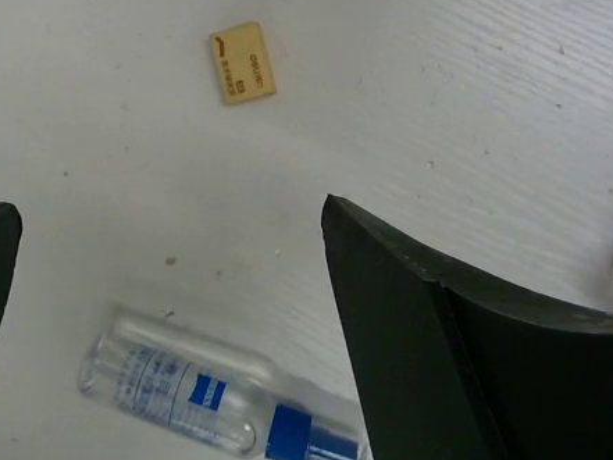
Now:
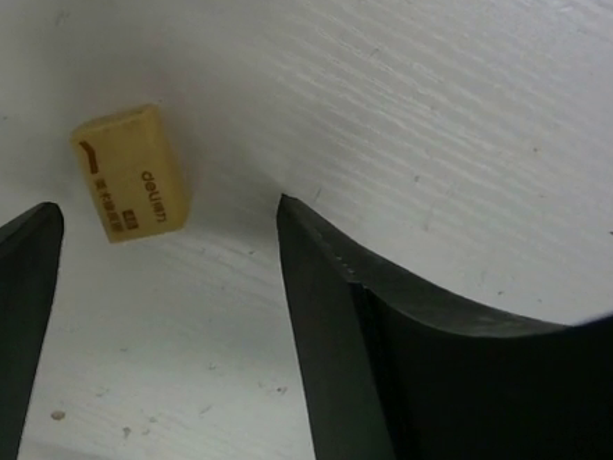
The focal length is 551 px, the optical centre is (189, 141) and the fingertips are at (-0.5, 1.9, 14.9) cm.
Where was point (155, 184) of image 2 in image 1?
[258, 62]
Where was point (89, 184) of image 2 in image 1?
[218, 63]
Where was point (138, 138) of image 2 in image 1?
[249, 35]
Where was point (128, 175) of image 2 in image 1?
[242, 57]
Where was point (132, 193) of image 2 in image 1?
[243, 69]
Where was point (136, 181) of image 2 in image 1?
[246, 61]
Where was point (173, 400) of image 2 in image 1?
[256, 247]
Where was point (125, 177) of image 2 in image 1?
[240, 58]
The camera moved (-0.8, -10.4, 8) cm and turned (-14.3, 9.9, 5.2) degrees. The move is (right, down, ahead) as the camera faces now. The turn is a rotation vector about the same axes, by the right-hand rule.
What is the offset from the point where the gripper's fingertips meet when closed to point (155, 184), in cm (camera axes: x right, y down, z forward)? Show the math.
Same point in image 1: (258, 62)
Lens distortion: small
Corrected for the turn = (258, 62) rotated by (14.3, -9.9, -5.2) degrees = (149, -88)
Parallax in y = -88 - 184 = -272 px
Pixels from centre = -88 - 141 = -229 px
Depth = (focal length * move down - pixels from centre * move ahead) / parallax = (551 * (-10.4) - (-229) * 8) / (-272) = (-5730.4 - (-1832)) / (-272) = -3898.4 / (-272) = 14.3 cm
Right of the camera = (x - centre x) * depth / focal length = (155 - 189) * 14.3 / 551 = -0.9 cm
Down from the camera = (y - centre y) * depth / focal length = (184 - 141) * 14.3 / 551 = 1.1 cm
Offset = (right, down, depth) - fingertips = (-0.9, 1.1, 14.3) - (-0.5, 1.9, 14.9) = (-0.4, -0.8, -0.6) cm
Between the fingers? yes
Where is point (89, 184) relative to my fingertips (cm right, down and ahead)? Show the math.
Same point in image 1: (218, 63)
Lens distortion: small
Corrected for the turn = (218, 63) rotated by (14.3, -9.9, -5.2) degrees = (106, -85)
Parallax in y = -85 - 184 = -269 px
Pixels from centre = -85 - 141 = -226 px
Depth = (focal length * move down - pixels from centre * move ahead) / parallax = (551 * (-10.4) - (-226) * 8) / (-269) = (-5730.4 - (-1808)) / (-269) = -3922.4 / (-269) = 14.6 cm
Right of the camera = (x - centre x) * depth / focal length = (89 - 189) * 14.6 / 551 = -2.6 cm
Down from the camera = (y - centre y) * depth / focal length = (184 - 141) * 14.6 / 551 = 1.1 cm
Offset = (right, down, depth) - fingertips = (-2.6, 1.1, 14.6) - (-0.5, 1.9, 14.9) = (-2.1, -0.8, -0.3) cm
Between the fingers? maybe
